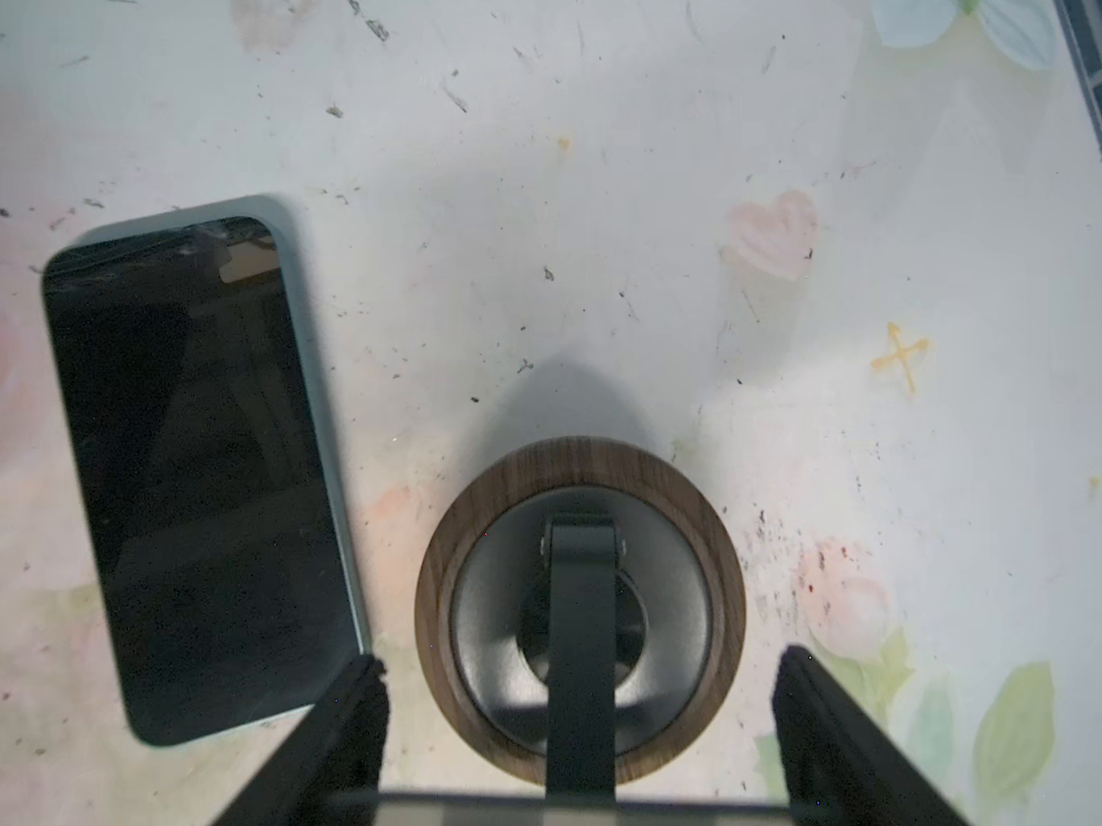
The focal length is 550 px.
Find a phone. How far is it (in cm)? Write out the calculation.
Position in the image: (214, 511)
Edges: (158, 230), (257, 719)
Size in the image = sqrt((257 - 158)^2 + (719 - 230)^2) = 499 px
Physical size: about 14.7 cm
Depth = focal length * physical size / size in the image = 550 * 14.7 / 499 = 16.2 cm
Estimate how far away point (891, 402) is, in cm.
21.3
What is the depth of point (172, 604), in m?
0.168
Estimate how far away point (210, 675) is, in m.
0.168
